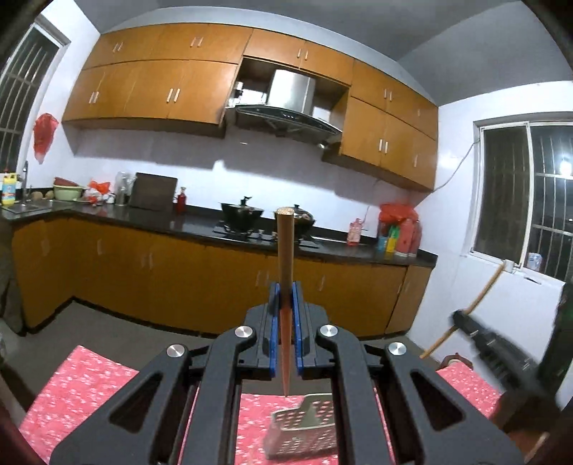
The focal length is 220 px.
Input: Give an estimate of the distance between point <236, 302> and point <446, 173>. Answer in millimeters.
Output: around 2191 mm
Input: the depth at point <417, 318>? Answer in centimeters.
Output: around 178.8 cm
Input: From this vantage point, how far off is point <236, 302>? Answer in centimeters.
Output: around 138.7 cm
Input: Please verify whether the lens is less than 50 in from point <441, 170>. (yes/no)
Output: no
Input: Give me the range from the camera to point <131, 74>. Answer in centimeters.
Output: around 109.5 cm
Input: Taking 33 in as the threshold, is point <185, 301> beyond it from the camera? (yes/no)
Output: yes
